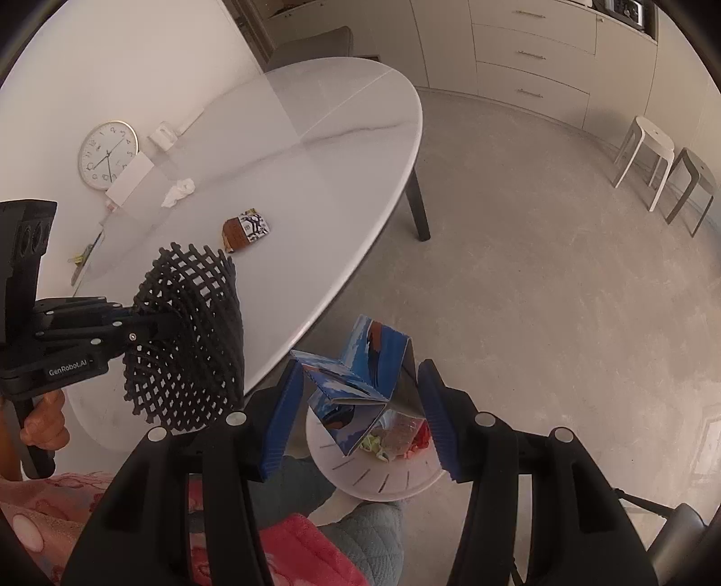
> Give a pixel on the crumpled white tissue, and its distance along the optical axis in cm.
(179, 191), 44.3 centimeters
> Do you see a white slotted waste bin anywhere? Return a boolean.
True
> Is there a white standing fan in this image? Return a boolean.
False
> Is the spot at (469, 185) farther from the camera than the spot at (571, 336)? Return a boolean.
True
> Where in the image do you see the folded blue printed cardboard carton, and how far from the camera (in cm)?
(361, 383), 12.8 centimeters
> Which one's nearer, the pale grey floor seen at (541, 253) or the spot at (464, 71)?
pale grey floor seen at (541, 253)
